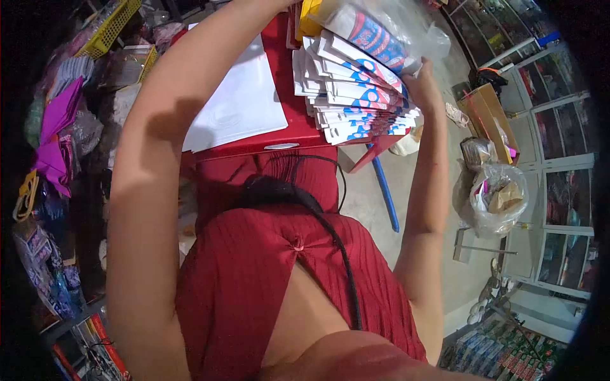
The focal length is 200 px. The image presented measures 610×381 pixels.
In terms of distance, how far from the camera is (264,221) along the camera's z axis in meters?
0.222

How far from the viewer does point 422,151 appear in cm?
29.6

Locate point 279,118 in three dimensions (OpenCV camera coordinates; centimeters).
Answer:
(-5.6, -15.9, 37.4)

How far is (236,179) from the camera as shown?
0.460m

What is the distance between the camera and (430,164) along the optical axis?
0.899 ft

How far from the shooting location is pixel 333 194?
477 mm

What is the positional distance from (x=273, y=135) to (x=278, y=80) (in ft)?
0.438

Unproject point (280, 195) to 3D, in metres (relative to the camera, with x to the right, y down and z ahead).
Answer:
(-0.063, -0.002, 0.451)

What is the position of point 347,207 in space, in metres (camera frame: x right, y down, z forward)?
(0.184, 0.054, 0.892)

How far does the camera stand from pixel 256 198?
0.451m

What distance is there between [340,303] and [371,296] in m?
0.036

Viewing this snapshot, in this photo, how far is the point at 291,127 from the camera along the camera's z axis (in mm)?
380

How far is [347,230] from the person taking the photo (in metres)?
0.242

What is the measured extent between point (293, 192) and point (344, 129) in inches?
7.14

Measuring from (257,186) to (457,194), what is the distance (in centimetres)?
126.4

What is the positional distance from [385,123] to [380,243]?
680 millimetres

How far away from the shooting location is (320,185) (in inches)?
17.80
